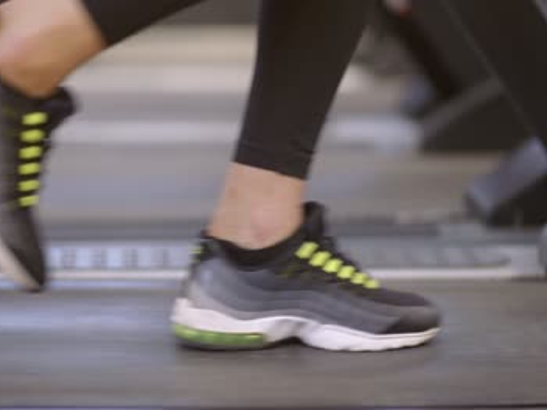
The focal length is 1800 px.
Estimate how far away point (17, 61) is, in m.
1.70
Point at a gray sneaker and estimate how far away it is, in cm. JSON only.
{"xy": [297, 300], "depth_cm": 187.3}
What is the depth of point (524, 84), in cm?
244.7
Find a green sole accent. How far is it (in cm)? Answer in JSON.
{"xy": [218, 339], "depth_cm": 186.1}
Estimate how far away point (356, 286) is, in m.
1.89
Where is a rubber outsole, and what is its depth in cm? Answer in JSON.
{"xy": [278, 333], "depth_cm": 187.9}
